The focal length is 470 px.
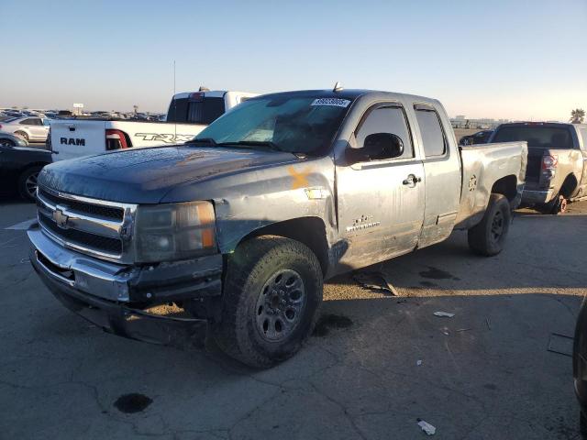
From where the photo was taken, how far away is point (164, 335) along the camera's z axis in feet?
8.79

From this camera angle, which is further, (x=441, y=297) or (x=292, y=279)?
(x=441, y=297)

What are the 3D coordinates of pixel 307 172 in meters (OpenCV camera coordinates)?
(0.10, -0.34, 3.34)

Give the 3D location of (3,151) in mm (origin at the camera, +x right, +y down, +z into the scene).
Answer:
(-5728, -1348, 9211)

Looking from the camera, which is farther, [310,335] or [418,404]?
[310,335]

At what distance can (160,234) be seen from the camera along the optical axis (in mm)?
2650

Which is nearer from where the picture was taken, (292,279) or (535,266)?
(292,279)

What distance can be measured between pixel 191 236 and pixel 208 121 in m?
6.67

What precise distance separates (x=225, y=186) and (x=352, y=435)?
1619 mm

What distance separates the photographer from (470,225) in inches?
221

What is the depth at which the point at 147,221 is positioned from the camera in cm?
264

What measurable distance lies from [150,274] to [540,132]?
916 cm

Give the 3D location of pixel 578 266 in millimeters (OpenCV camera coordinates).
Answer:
(3598, 585, 5898)

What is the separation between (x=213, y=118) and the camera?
352 inches

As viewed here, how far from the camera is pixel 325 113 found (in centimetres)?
391

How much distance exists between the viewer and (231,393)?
3.00m

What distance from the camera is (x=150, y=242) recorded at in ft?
8.69

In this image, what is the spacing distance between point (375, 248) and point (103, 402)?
94.7 inches

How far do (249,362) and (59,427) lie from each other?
116cm

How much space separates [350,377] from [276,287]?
2.62 feet

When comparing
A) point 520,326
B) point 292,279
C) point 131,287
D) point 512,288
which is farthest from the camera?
point 512,288

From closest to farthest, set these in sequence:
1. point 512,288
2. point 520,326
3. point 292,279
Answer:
point 292,279, point 520,326, point 512,288

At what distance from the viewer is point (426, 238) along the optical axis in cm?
468
